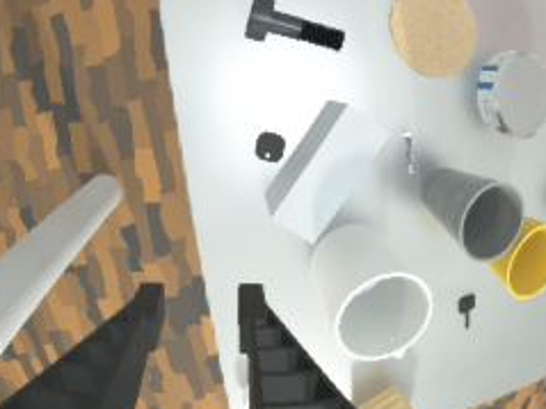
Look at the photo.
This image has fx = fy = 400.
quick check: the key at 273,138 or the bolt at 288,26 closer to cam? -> The bolt.
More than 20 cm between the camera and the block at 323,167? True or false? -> True.
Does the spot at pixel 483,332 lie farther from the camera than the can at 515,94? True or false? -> True.
